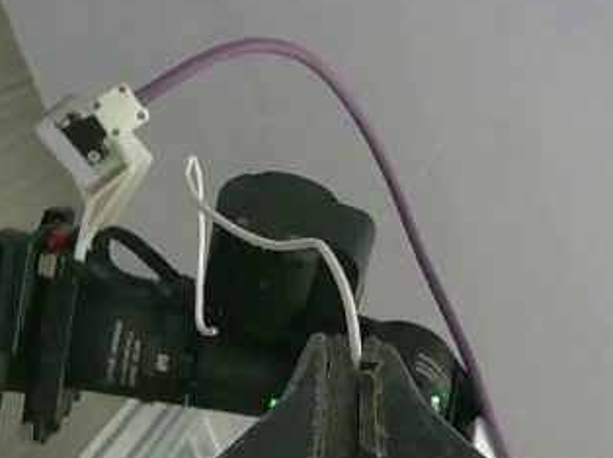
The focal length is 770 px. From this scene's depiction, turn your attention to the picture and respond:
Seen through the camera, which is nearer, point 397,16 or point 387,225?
point 397,16

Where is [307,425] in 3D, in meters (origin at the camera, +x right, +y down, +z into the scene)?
(0.000, 0.025, 0.095)

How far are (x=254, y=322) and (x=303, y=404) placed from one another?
231 mm

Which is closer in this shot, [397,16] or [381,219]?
[397,16]

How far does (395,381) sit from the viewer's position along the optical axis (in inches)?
4.42

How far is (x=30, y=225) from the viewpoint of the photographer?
2.152ft

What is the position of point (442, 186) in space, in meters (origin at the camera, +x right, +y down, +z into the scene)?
(0.119, -0.037, 0.664)

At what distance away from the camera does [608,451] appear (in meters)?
0.720

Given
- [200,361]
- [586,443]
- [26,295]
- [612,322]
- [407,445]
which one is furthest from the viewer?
[586,443]

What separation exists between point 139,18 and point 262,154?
0.158m

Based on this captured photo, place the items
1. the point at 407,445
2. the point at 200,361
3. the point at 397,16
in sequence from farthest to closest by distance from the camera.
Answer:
the point at 397,16, the point at 200,361, the point at 407,445

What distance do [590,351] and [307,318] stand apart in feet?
1.454

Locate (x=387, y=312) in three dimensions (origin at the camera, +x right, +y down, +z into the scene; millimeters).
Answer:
(79, 81, 731)

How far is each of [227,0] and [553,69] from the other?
275mm

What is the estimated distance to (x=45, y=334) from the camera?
0.330 m

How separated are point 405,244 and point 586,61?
0.733 feet

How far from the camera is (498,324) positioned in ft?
2.300

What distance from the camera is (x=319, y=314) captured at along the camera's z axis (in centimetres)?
32.9

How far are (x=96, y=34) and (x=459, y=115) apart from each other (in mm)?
332

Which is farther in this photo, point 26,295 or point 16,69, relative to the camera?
point 16,69

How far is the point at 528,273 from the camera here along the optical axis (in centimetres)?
67.2

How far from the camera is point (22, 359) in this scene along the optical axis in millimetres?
336

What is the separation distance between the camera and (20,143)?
66.1 cm
